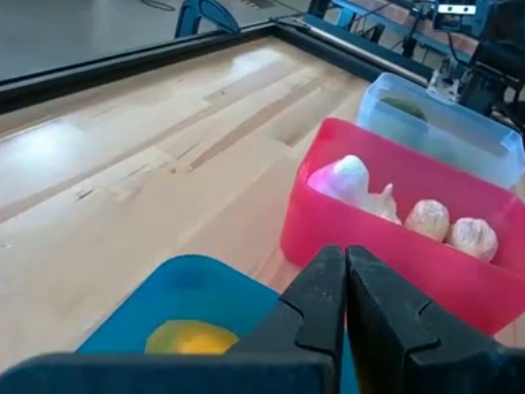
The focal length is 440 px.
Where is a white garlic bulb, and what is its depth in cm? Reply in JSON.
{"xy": [470, 234], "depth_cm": 35.2}
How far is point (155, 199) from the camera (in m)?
0.315
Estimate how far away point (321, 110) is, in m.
0.550
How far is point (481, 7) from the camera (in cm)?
51.0
